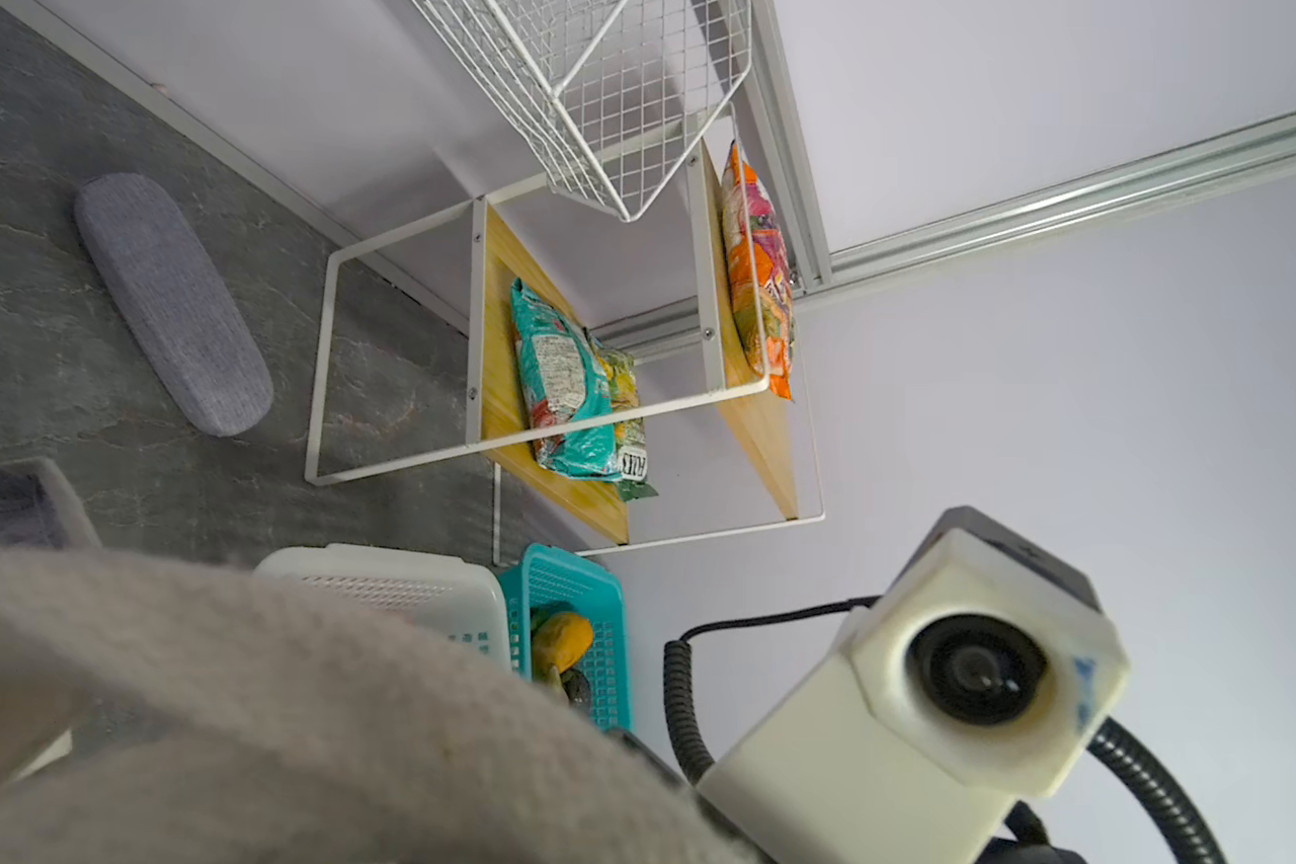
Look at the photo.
The estimated width of the grey case at (x=166, y=284) is 2.5 inches.
